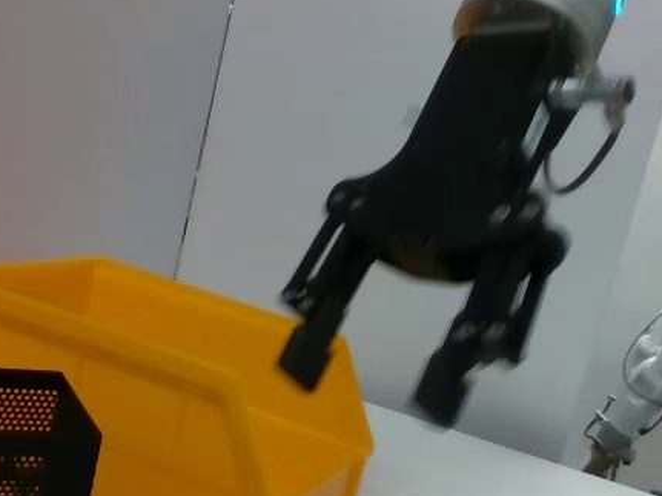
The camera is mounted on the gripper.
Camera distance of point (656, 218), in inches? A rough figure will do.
It's roughly 99 in from the lens.

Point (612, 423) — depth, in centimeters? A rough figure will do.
Estimated at 203 cm.

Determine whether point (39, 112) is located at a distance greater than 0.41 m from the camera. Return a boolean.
True

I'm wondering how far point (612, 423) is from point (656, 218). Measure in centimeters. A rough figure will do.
It's about 70 cm.

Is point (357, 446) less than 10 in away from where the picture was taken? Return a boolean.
False

